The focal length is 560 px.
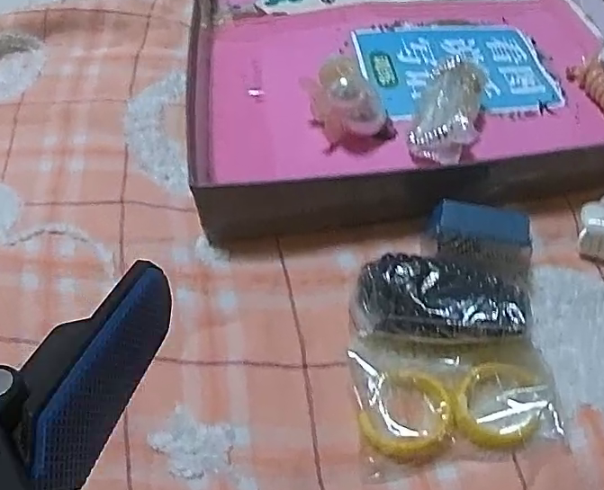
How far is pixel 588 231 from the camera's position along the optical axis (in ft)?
0.794

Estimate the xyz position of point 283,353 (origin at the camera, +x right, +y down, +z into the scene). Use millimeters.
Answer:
(-9, 46, 233)

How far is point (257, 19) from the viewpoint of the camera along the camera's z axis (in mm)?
360

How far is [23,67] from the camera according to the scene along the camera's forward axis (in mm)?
333

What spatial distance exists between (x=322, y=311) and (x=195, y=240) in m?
0.069

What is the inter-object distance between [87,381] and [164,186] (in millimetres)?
207

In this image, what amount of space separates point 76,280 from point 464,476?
0.613ft

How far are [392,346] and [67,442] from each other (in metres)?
0.172

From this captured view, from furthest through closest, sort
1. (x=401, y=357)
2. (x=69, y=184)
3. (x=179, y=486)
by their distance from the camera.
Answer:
1. (x=69, y=184)
2. (x=401, y=357)
3. (x=179, y=486)

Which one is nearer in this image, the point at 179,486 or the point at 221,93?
the point at 179,486

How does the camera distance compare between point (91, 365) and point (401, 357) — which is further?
point (401, 357)

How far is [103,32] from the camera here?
0.345 meters

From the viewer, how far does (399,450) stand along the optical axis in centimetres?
20.6

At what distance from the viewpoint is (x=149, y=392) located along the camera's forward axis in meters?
0.224

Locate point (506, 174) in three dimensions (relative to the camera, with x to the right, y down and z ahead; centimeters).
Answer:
(9.5, -3.1, 24.5)

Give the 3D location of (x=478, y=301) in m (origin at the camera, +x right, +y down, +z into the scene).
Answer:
(0.070, 0.025, 0.216)

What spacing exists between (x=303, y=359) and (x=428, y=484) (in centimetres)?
7.3

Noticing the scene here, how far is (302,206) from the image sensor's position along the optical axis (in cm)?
24.6

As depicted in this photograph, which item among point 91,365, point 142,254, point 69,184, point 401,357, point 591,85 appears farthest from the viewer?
point 591,85

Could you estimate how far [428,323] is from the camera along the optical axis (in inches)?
8.58

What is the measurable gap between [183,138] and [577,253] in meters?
0.220

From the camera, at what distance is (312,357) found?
0.762ft

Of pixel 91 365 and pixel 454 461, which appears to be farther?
pixel 454 461
